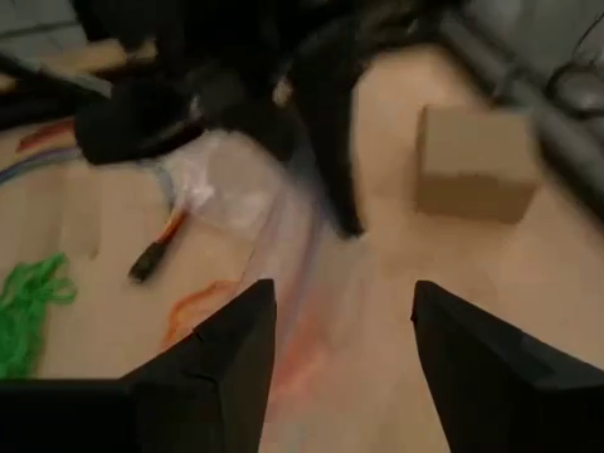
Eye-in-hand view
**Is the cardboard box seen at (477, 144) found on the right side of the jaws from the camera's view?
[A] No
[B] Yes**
[B] Yes

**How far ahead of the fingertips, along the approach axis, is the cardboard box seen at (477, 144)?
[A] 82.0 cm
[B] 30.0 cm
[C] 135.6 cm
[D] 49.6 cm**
[B] 30.0 cm

